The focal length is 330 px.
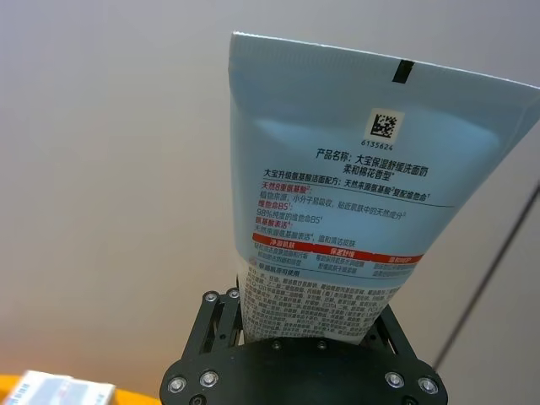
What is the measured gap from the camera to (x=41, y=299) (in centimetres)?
29.4

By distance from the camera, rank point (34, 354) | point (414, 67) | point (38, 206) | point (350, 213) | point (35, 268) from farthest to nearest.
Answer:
point (34, 354)
point (35, 268)
point (38, 206)
point (350, 213)
point (414, 67)

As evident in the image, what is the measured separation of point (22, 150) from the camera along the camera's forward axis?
9.22 inches

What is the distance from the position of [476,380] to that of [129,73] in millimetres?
382

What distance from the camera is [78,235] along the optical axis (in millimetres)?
263

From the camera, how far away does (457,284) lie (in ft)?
0.850

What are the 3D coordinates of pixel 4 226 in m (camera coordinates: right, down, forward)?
(-0.214, 0.019, 0.263)

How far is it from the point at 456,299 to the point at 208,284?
20.2 centimetres

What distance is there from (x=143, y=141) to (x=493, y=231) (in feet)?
0.840

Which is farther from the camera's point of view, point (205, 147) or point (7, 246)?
point (7, 246)

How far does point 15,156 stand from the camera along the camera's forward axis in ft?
0.776

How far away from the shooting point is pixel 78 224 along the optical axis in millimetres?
258

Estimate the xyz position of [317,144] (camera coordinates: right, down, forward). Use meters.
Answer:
(0.011, -0.014, 0.079)

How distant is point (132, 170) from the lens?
0.773 ft

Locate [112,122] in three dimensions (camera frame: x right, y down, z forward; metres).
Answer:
(-0.107, -0.054, 0.221)

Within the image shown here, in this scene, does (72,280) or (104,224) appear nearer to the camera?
(104,224)

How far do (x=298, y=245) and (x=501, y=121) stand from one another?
5.8cm

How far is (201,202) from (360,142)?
7.13 inches

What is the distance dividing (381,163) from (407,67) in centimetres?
2.2

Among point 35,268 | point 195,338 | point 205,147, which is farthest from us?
point 35,268

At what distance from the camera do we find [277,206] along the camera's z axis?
0.294 ft

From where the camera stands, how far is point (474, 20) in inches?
7.16
